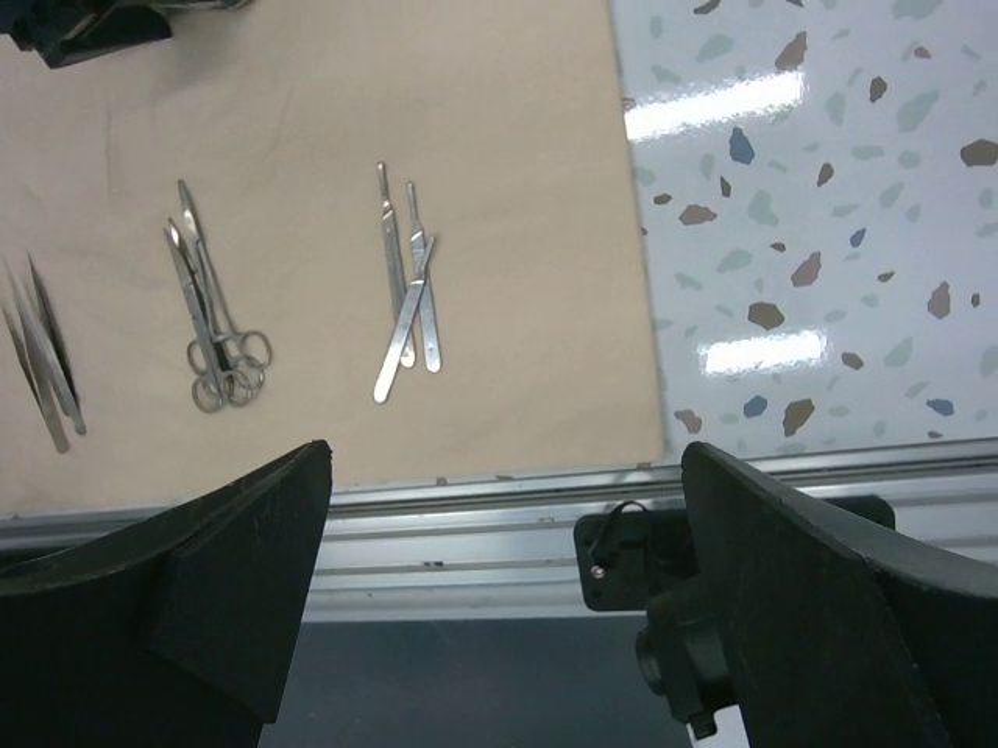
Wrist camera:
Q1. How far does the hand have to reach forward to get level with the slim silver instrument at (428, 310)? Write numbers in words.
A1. Two hundred eighteen millimetres.

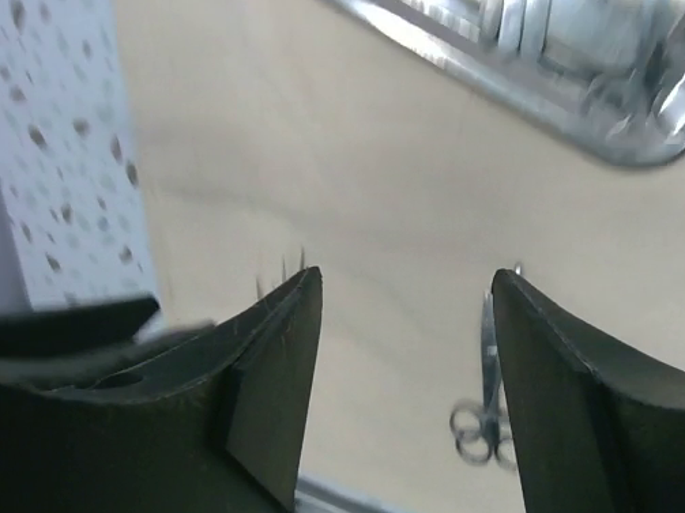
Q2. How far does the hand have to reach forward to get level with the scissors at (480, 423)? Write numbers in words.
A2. Forty-three millimetres.

